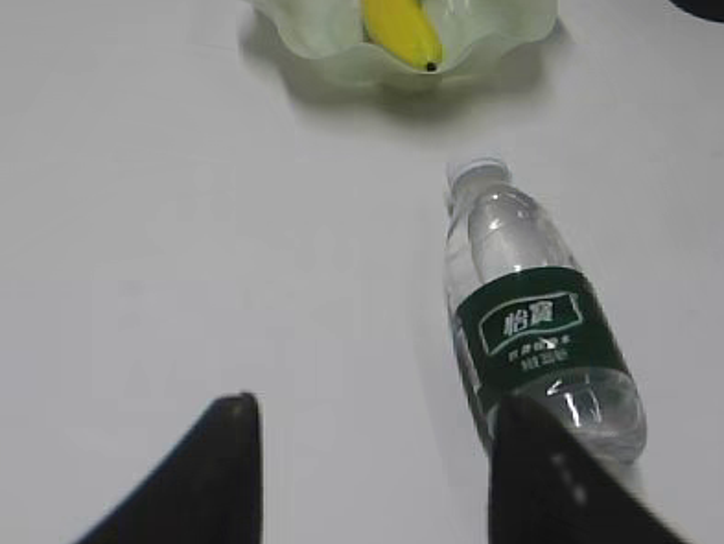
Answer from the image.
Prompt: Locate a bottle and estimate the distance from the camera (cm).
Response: (538, 334), 38.1 cm

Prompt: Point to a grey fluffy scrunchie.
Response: I don't see any grey fluffy scrunchie in this image.

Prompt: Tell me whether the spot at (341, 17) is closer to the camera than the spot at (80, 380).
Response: Nope

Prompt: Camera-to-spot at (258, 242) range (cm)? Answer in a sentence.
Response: Seen from the camera, the spot at (258, 242) lies at a depth of 46.7 cm.

